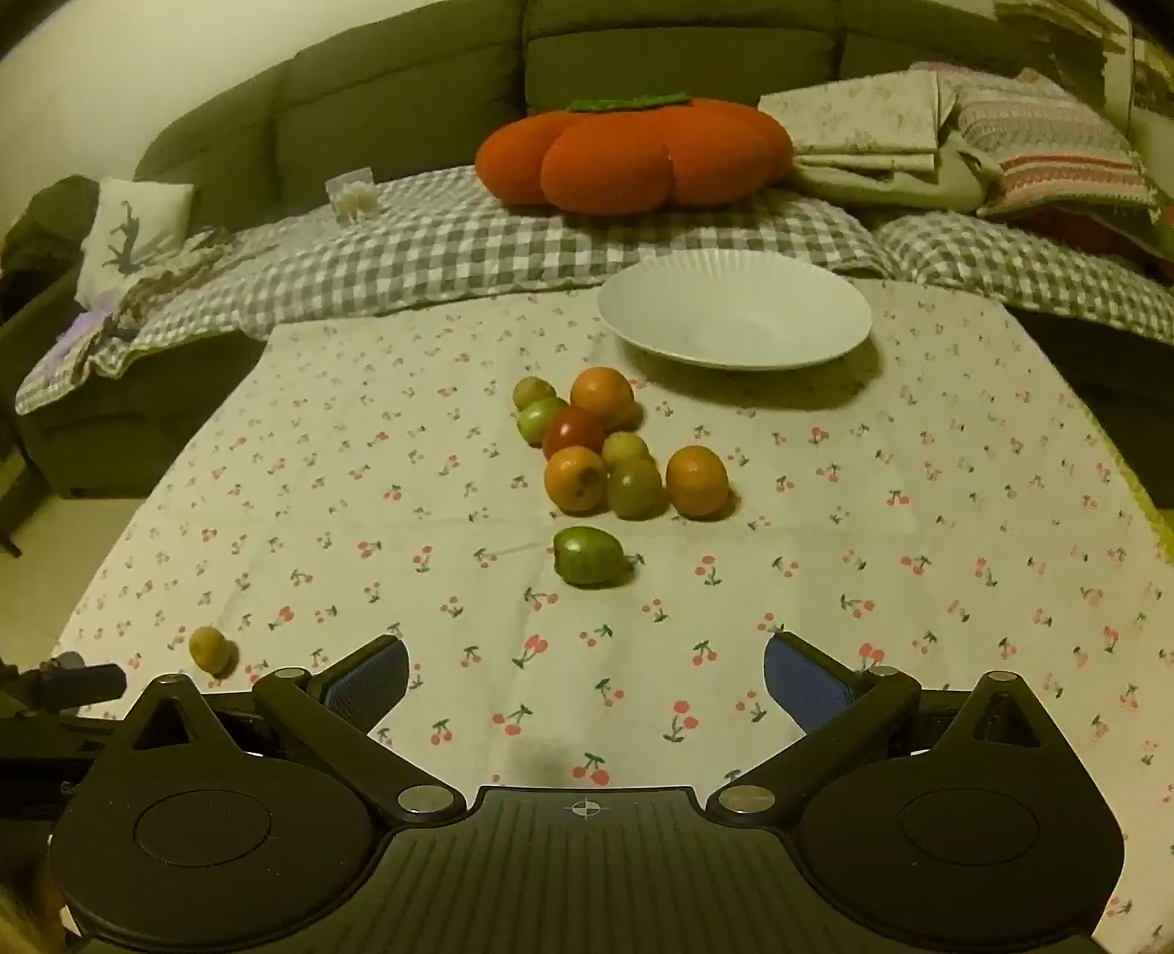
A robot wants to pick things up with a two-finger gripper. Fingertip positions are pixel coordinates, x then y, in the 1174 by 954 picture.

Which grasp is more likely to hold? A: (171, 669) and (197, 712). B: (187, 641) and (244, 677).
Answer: B

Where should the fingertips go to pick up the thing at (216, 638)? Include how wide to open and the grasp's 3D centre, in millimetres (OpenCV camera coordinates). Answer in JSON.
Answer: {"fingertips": [[194, 685], [238, 625]], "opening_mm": 46, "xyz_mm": [-212, 83, 251]}

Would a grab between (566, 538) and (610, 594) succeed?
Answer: Yes

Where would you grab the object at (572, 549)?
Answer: [[528, 550], [653, 581]]

